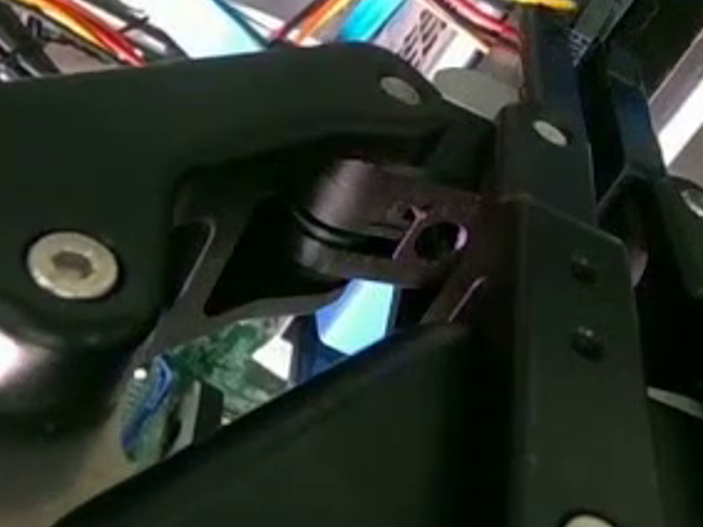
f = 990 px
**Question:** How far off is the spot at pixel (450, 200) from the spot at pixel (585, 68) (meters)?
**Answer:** About 0.050 meters.

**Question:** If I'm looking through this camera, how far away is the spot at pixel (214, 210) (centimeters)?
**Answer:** About 9.6 centimeters.

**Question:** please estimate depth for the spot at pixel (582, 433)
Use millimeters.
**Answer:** About 74 millimeters.

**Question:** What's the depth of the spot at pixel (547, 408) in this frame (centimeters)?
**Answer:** About 7.5 centimeters.

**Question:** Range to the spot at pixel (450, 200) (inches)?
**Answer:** About 4.6 inches.

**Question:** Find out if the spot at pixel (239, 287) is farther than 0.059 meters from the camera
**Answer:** Yes.

